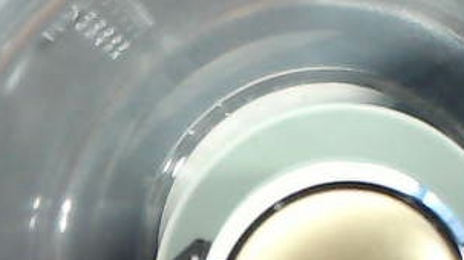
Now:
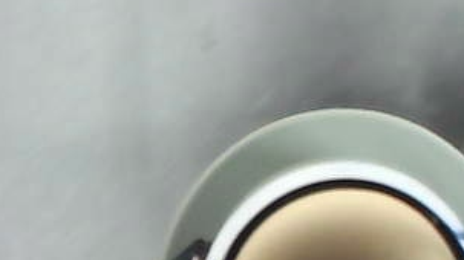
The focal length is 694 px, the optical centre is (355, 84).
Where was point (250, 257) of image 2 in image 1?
moved
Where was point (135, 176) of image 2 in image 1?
out of view
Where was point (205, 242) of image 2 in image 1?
on the gripper
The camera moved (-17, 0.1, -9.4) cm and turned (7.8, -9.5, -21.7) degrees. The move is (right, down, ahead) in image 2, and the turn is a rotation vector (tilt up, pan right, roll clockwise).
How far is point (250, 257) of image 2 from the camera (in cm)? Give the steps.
Same point in image 1: it moved, so can't triangulate
Depth by eye ~ 10.5 cm
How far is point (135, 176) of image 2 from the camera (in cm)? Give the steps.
Same point in image 1: out of view, so can't triangulate
Depth by eye ~ 41.5 cm
